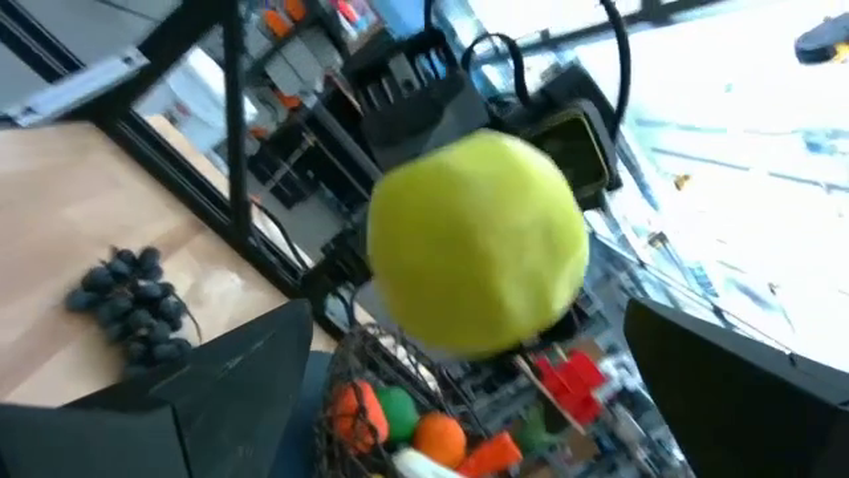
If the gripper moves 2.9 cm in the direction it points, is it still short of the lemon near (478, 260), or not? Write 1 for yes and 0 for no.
0

